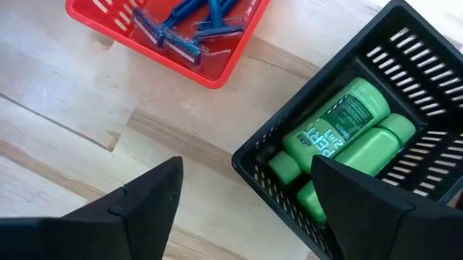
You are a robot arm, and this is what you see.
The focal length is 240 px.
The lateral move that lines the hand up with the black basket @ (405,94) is 132 mm right.
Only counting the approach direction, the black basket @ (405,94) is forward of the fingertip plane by 94 mm.
